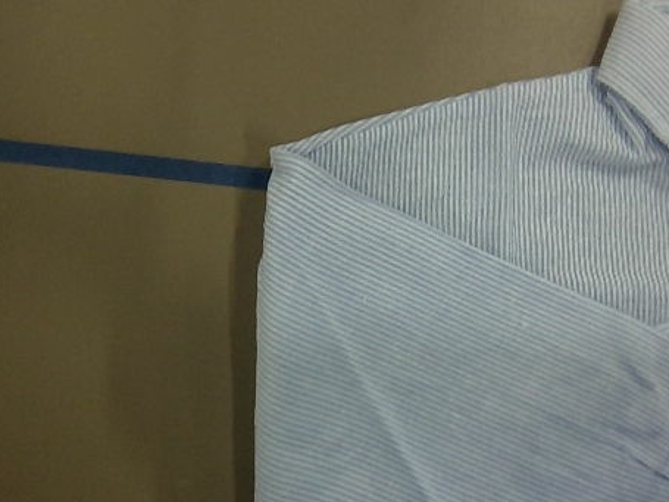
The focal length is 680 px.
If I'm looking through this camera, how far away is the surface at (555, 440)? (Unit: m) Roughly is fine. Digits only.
0.31

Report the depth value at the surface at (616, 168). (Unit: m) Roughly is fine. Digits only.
0.33

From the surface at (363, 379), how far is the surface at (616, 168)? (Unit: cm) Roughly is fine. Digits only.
15

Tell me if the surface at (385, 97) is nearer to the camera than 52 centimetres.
yes

